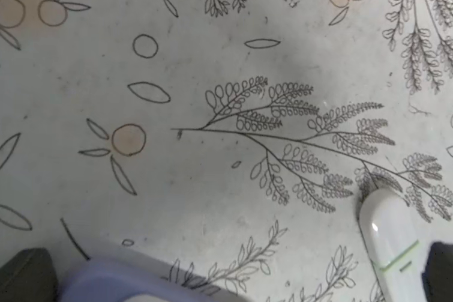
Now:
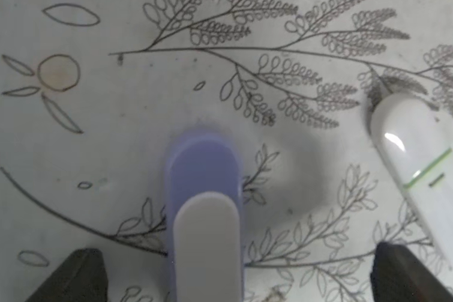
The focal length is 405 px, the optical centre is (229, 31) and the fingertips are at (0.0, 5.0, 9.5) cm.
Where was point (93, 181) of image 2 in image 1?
[135, 239]
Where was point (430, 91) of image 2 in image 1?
[404, 189]
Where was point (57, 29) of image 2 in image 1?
[135, 102]
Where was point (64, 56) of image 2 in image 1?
[136, 126]
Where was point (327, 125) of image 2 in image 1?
[327, 210]
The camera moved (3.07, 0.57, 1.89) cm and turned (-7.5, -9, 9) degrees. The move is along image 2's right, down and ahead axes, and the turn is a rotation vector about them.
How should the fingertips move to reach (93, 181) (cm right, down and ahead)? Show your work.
In image 1: (135, 239)
Lens distortion: small
With the camera's turn undone = (135, 239) rotated by (7.5, 9, -9) degrees = (230, 179)
Parallax in x = 230 - 93 = 137 px
Pixels from centre = 230 - 229 = 1 px
Depth = (focal length · move right - pixels from centre · move ahead) / parallax = (405 · 3.07 - 1 · 1.89) / 137 = (1243.35 - 1.89) / 137 = 1241.46 / 137 = 9.1 cm
Right of the camera ≈ -3.0 cm
Down from the camera ≈ 3.1 cm
From the fingertips = (right, down, depth) - fingertips = (-3.0, 3.1, 9.1) - (0.0, 5.0, 9.5) = (-3.0, -1.9, -0.4) cm
If I closed now, would that point be between the fingertips? no
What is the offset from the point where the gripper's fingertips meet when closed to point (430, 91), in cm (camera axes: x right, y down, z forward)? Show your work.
In image 1: (404, 189)
Lens distortion: small
With the camera's turn undone = (404, 189) rotated by (7.5, 9, -9) degrees = (497, 106)
Parallax in x = 497 - 430 = 67 px
Pixels from centre = 497 - 229 = 268 px
Depth = (focal length · move right - pixels from centre · move ahead) / parallax = (405 · 3.07 - 268 · 1.89) / 67 = (1243.35 - 506.52) / 67 = 736.83 / 67 = 11.0 cm
Right of the camera = (x - centre x) · depth / focal length = (430 - 229) · 11.0 / 405 = 5.5 cm
Down from the camera = (y - centre y) · depth / focal length = (91 - 31) · 11.0 / 405 = 1.6 cm
From the fingertips = (right, down, depth) - fingertips = (5.5, 1.6, 11.0) - (0.0, 5.0, 9.5) = (5.5, -3.4, 1.5) cm
If I closed now, would that point be between the fingertips? no
